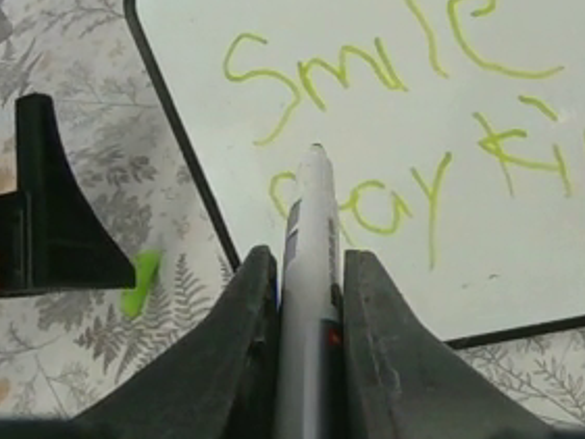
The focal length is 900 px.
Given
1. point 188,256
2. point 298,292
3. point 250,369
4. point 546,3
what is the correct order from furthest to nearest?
point 188,256
point 546,3
point 298,292
point 250,369

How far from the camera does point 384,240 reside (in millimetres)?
408

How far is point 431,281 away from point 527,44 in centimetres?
11.7

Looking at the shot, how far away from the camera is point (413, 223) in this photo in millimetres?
400

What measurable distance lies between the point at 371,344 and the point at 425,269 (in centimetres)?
31.2

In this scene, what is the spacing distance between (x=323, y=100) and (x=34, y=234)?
0.570 feet

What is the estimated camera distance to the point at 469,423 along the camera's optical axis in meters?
0.078

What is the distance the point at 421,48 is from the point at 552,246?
10.3 centimetres

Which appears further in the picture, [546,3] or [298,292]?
[546,3]

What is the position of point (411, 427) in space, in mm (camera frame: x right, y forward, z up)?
(10, 77, -17)

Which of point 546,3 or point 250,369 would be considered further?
point 546,3

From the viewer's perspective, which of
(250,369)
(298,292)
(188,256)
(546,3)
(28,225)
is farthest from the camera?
(188,256)

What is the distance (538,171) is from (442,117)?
4.6 cm

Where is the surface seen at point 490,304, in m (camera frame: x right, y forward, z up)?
(0.089, 0.406, -0.038)

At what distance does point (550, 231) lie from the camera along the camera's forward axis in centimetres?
38.3

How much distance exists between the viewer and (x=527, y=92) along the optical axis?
14.18 inches

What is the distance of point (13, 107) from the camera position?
1.523 ft

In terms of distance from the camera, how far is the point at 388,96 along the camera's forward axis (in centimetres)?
37.9

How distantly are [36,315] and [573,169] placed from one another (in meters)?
0.384

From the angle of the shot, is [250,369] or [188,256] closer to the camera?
[250,369]

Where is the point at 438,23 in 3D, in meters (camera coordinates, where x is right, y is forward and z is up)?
(0.059, 0.359, 0.079)

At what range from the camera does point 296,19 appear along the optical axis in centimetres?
37.6

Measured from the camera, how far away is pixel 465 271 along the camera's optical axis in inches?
15.85
